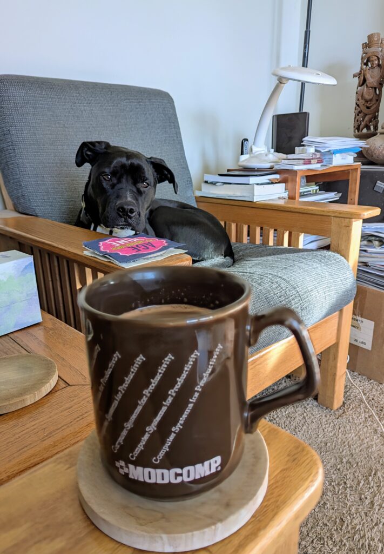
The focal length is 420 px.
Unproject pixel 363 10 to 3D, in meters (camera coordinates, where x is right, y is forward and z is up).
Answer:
(0.92, 2.22, 1.42)

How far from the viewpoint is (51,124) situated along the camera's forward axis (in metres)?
1.30

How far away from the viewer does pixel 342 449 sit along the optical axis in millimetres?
1163

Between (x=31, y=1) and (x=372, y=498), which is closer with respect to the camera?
(x=372, y=498)

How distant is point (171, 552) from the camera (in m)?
0.27

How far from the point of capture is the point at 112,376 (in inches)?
10.2

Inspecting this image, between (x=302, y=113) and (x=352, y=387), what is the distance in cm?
129

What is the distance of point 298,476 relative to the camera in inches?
12.8

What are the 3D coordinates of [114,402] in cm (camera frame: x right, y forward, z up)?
(-5, 26, -8)

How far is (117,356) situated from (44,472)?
0.15m

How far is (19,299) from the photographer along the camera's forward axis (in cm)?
74

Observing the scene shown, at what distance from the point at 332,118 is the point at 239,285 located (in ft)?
8.37

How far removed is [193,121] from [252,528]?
198 cm

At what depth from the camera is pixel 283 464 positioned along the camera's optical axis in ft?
1.10

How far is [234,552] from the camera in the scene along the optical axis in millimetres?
268

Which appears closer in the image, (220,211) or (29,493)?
(29,493)

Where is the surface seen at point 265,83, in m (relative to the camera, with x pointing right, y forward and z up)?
(0.42, 2.34, 1.09)

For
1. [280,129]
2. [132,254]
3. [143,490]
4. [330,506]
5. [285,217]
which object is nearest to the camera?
[143,490]

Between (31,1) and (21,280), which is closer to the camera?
(21,280)

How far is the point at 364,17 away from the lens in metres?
2.22

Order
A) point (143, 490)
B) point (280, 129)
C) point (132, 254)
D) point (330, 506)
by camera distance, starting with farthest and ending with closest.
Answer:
point (280, 129)
point (330, 506)
point (132, 254)
point (143, 490)

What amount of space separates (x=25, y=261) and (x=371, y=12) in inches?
92.1

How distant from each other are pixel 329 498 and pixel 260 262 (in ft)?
2.04
